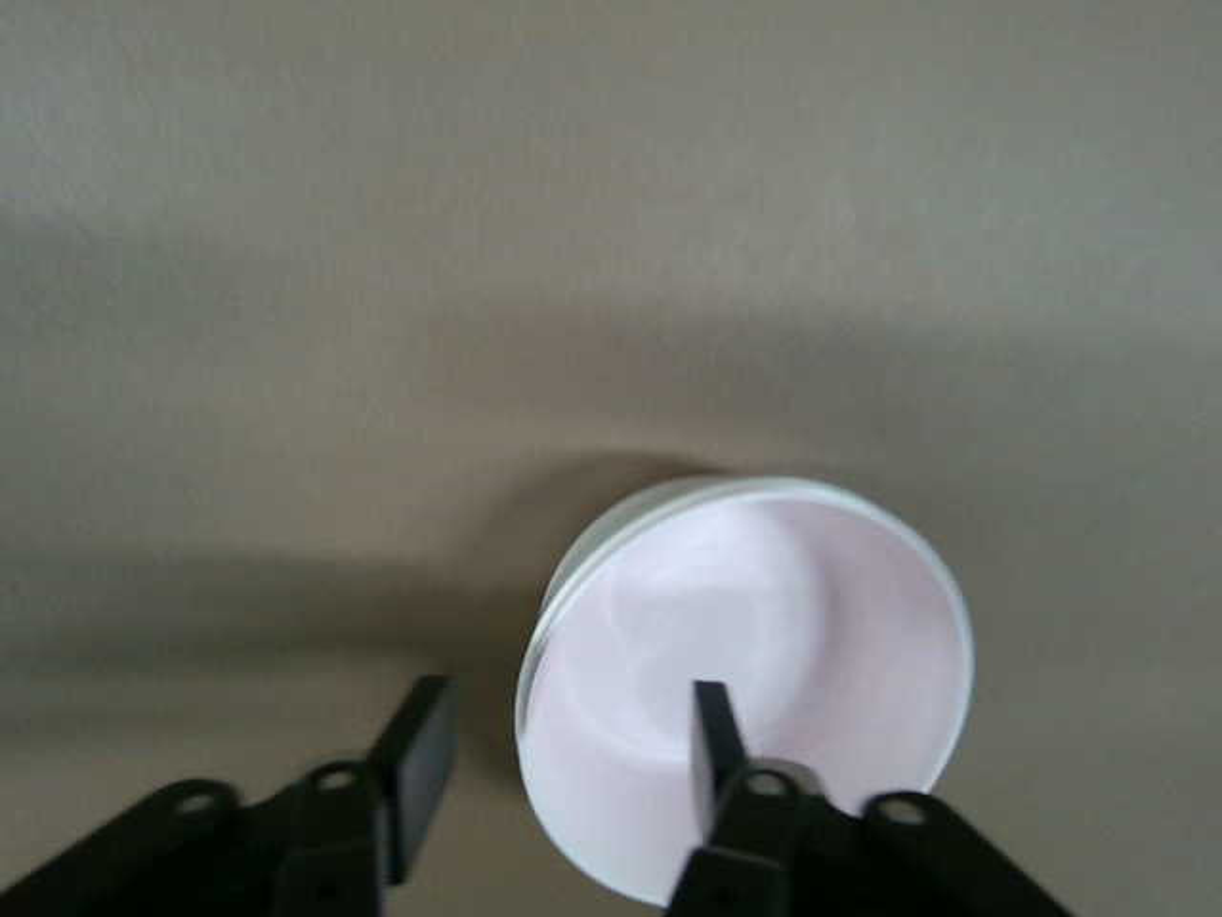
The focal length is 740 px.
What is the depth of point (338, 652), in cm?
20.2
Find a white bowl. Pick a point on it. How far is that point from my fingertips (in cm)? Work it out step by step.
Where the fingertips would meet: pixel (570, 746), depth ~ 16.4 cm
White bowl: pixel (783, 591), depth ~ 21.0 cm
Ahead = object depth - fingertip depth = 21.0 - 16.4 = 4.6 cm
Right of the fingertips ~ 5.8 cm
Down from the fingertips ~ -2.7 cm
Distance = sqrt(ahead**2 + right**2 + down**2) = sqrt(4.6**2 + 5.8**2 + (-2.7)**2) = 7.9 cm
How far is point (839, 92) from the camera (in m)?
0.193
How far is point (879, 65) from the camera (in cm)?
19.3
